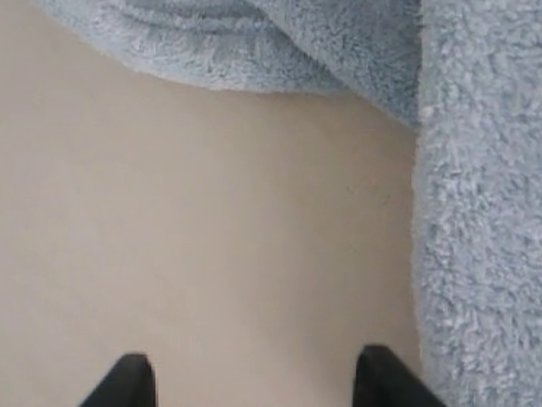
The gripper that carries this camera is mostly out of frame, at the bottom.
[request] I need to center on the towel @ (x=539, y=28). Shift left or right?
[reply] Right.
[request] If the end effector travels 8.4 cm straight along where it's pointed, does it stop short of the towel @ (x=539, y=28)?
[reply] No.
